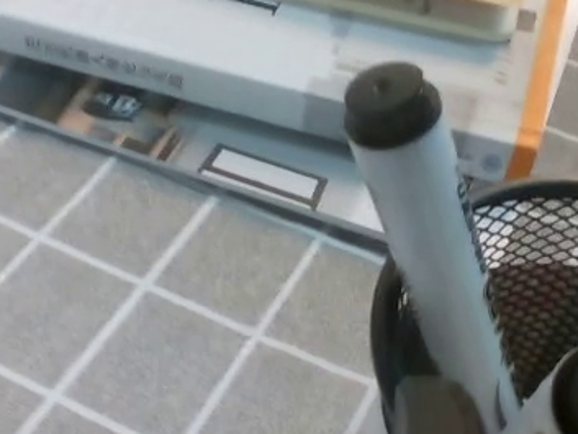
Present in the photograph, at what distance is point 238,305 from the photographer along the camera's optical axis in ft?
0.99

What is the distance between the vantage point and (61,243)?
1.021 feet

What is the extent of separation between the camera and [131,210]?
12.76 inches

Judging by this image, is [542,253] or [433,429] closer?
[433,429]

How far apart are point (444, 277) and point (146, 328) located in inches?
5.66

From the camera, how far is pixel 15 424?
264 mm

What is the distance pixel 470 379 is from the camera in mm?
183

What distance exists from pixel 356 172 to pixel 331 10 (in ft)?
0.24

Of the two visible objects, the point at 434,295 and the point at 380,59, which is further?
the point at 380,59

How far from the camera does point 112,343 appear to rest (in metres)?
0.29

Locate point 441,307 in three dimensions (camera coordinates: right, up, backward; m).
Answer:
(0.026, -0.016, -0.172)

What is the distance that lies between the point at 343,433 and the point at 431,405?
0.574 feet

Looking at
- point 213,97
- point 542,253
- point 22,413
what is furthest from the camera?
point 213,97

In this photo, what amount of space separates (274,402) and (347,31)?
0.15m

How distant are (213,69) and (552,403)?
24.9cm

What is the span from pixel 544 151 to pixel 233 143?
0.11m

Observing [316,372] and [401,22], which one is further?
[401,22]

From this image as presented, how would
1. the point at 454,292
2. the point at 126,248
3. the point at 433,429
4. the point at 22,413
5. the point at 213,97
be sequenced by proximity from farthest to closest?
the point at 213,97
the point at 126,248
the point at 22,413
the point at 454,292
the point at 433,429

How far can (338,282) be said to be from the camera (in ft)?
1.02

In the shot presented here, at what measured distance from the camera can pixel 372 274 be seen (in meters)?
0.32

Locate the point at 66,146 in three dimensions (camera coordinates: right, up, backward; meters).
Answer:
(-0.077, 0.024, -0.343)

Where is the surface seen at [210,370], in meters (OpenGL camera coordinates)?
(-0.023, -0.044, -0.283)

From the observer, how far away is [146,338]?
0.29 meters
